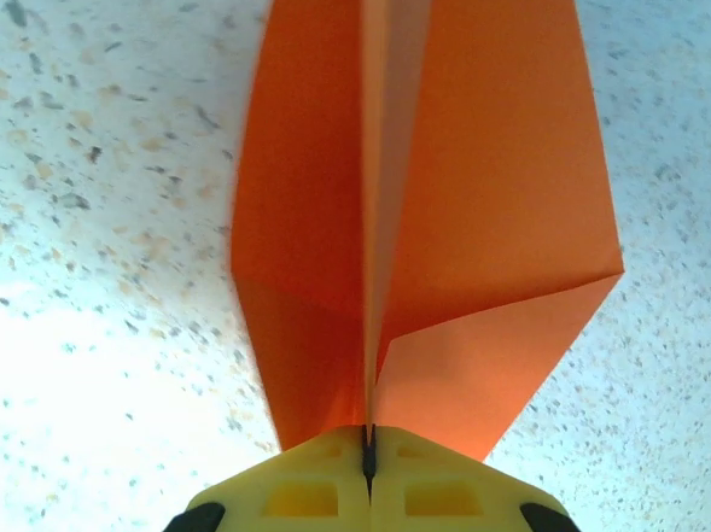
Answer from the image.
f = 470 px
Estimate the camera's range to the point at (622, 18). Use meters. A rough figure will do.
Its depth is about 0.15 m.
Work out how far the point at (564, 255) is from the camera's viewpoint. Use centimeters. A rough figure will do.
About 16 cm.
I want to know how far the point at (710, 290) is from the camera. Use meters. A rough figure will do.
0.20 m from the camera.
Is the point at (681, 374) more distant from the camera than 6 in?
Yes
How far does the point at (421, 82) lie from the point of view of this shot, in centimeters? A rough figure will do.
The depth is 13 cm.
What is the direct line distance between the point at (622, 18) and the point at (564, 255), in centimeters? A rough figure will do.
They're about 8 cm apart.
